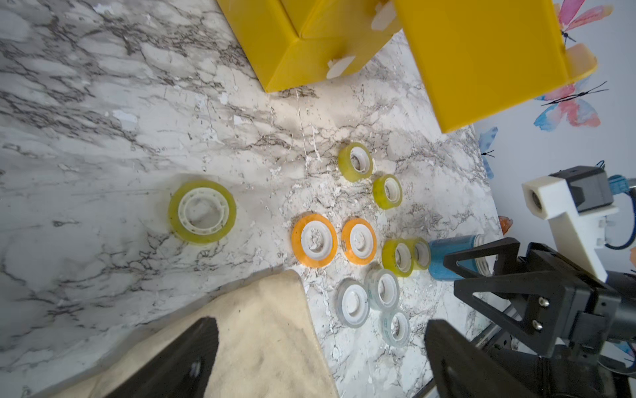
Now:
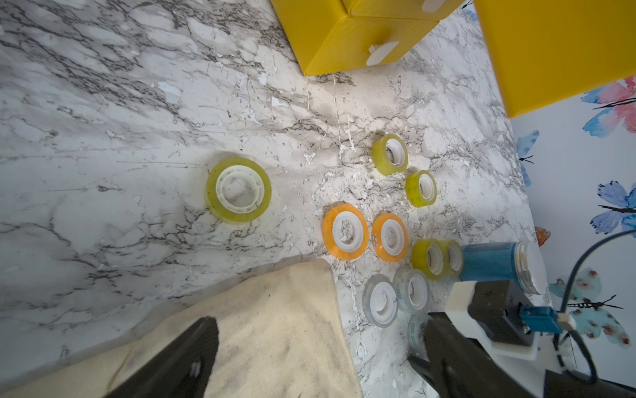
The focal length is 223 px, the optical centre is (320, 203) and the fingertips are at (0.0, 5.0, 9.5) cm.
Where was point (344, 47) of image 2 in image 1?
[301, 64]
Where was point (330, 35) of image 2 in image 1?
[286, 56]
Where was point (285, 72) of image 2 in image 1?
[246, 90]
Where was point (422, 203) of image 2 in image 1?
[389, 205]
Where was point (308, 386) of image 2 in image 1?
[284, 393]
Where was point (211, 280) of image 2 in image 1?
[179, 302]
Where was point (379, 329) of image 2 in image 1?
[352, 330]
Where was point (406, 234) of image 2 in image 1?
[375, 236]
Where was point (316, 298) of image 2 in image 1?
[288, 308]
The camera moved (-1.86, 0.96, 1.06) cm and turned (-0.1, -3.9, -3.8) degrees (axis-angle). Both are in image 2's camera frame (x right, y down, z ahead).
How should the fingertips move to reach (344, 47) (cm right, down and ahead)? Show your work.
Match in image 1: (301, 64)
Lens distortion: small
With the camera's turn undone = (301, 64) rotated by (0.1, 3.9, 3.8) degrees = (325, 63)
Disparity in x = 325 − 344 = -19 px
Pixels from centre = 325 − 320 = 5 px
Depth = (focal length × move right − pixels from centre × move ahead) ÷ disparity = (223 × (-1.86) − 5 × 1.06) ÷ (-19) = (-414.78 − 5.3) ÷ (-19) = -420.08 ÷ (-19) = 22.1 cm
Right of the camera ≈ 2.3 cm
Down from the camera ≈ -14.5 cm
From the fingertips = (right, down, depth) − fingertips = (2.3, -14.5, 22.1) − (0.0, 5.0, 9.5) = (2.3, -19.5, 12.6) cm
Between the fingers? no
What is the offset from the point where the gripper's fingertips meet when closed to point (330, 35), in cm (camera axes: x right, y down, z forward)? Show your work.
Match in image 1: (286, 56)
Lens distortion: small
With the camera's turn undone = (286, 56) rotated by (0.1, 3.9, 3.8) degrees = (311, 55)
Disparity in y = 55 − 35 = 20 px
Pixels from centre = 55 − 203 = -148 px
Depth = (focal length × move down − pixels from centre × move ahead) ÷ disparity = (223 × 0.96 − (-148) × 1.06) ÷ 20 = (214.08 − (-156.88)) ÷ 20 = 370.96 ÷ 20 = 18.5 cm
Right of the camera ≈ 0.8 cm
Down from the camera ≈ -13.0 cm
From the fingertips = (right, down, depth) − fingertips = (0.8, -13.0, 18.5) − (0.0, 5.0, 9.5) = (0.8, -18.0, 9.0) cm
Between the fingers? no
